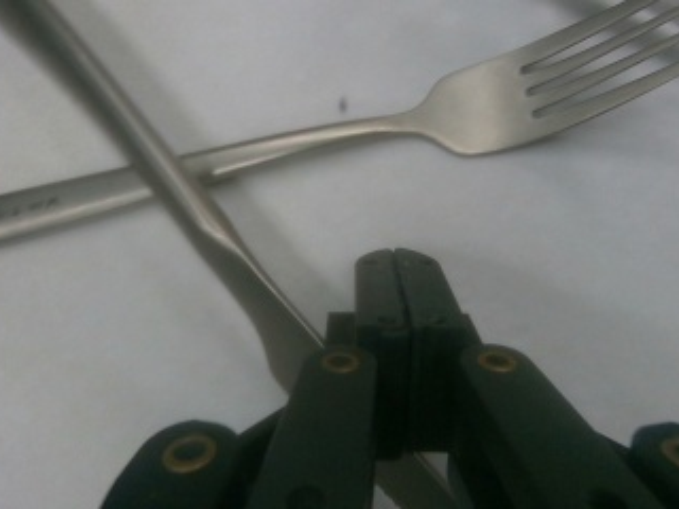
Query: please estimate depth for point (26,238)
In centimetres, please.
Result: Looks like 12.3 cm.
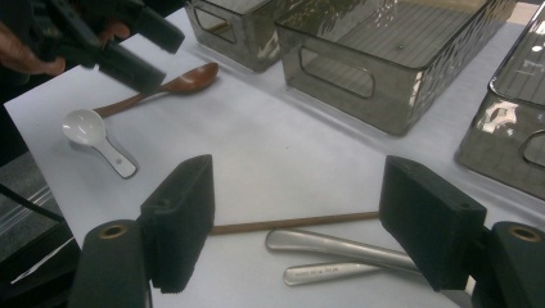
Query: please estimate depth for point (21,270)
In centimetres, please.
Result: Looks like 35.8 cm.
